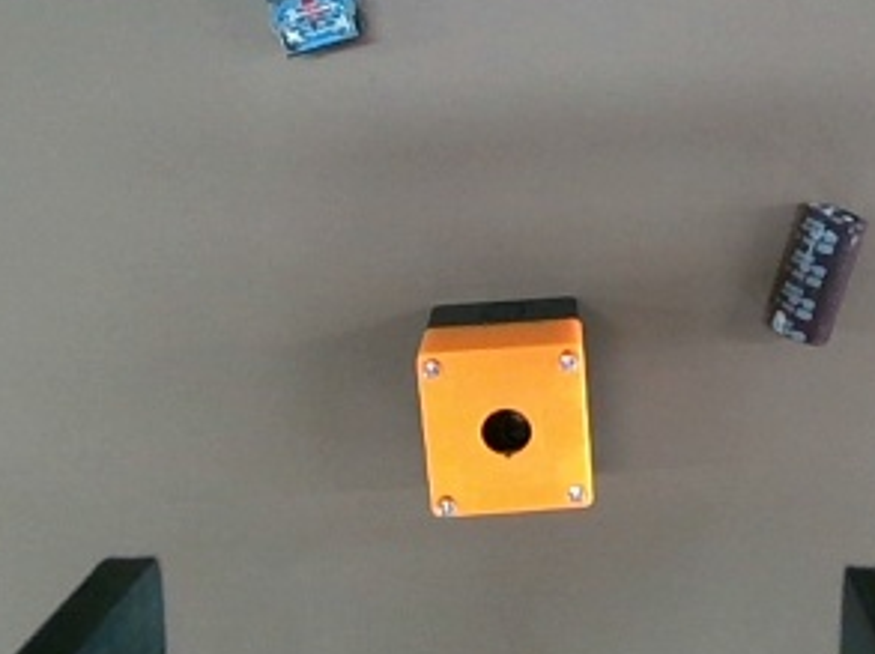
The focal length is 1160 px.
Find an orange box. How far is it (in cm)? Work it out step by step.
Location: (500, 365)
Endpoints: (497, 302), (510, 510)
Apparent size = sqrt((510 - 497)^2 + (510 - 302)^2) = 208 px
True size ≈ 9.5 cm
Depth = focal length * true size / apparent size = 1160 * 9.5 / 208 = 53.0 cm
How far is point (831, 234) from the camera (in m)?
0.526
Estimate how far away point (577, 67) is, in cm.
52.7
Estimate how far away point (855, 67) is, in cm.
53.1
